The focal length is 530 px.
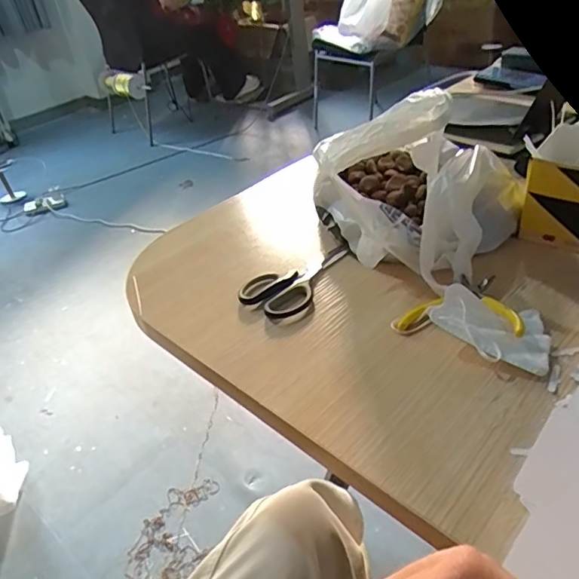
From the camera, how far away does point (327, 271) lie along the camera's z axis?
0.59 metres

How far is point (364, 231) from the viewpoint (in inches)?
21.72

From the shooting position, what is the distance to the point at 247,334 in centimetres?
52.3

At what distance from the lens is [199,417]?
4.665 feet

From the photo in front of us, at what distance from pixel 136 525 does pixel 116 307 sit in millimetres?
903

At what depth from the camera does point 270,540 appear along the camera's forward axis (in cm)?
53.5

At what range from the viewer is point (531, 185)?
22.28 inches

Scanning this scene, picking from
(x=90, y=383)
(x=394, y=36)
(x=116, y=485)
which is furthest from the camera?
(x=394, y=36)

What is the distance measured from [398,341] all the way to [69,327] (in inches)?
63.50

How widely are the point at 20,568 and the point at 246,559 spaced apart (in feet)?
2.95

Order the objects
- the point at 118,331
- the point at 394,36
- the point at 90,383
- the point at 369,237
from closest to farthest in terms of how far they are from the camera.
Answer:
the point at 369,237
the point at 90,383
the point at 118,331
the point at 394,36

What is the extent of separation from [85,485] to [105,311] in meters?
0.74

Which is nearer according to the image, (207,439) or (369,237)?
(369,237)

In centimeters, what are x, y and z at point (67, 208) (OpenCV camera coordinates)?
(-107.9, -39.4, 256.0)

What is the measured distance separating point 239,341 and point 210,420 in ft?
3.11

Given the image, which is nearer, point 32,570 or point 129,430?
point 32,570

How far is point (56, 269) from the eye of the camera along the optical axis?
2122 millimetres

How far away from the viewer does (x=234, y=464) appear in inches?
49.79

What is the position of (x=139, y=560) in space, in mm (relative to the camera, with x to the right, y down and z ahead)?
(-319, 579, 1124)

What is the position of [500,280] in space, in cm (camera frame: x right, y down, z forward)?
(21.5, -0.9, 53.7)

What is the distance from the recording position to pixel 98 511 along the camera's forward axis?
122.1 centimetres

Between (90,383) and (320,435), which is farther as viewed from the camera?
(90,383)

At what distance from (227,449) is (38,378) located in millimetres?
738
